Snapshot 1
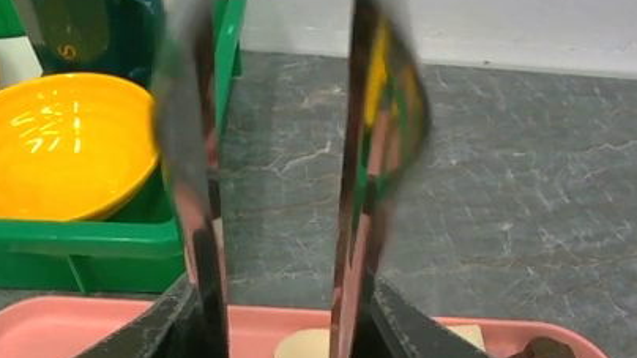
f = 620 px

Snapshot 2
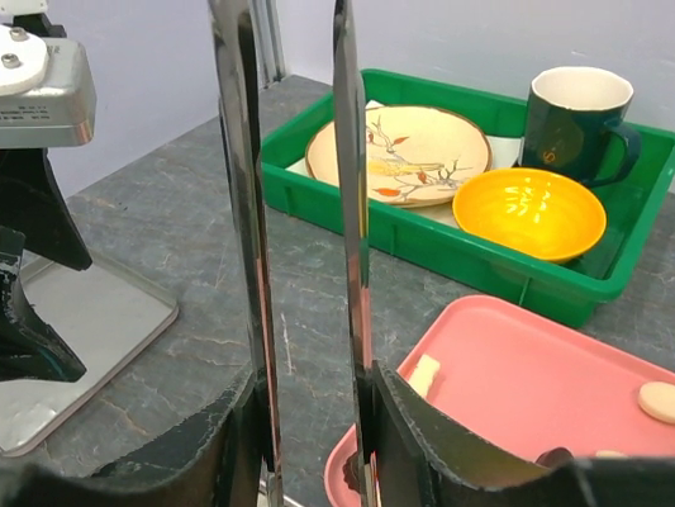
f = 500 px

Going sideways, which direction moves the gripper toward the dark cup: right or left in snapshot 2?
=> Right
